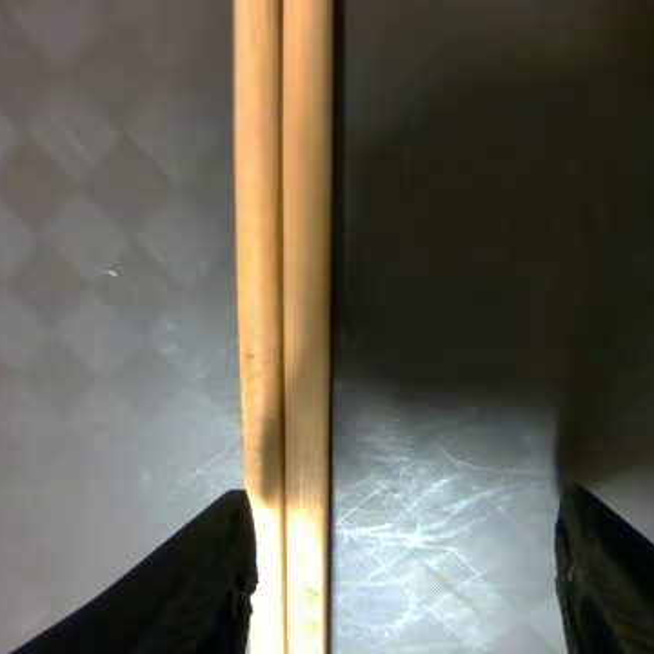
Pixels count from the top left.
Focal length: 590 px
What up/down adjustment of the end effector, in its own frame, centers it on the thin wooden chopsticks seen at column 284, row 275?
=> You'd move 39 mm up.
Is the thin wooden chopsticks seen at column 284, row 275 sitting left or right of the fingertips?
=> From what I can see, left.
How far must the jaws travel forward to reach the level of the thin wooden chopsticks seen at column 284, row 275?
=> Still 19 mm.
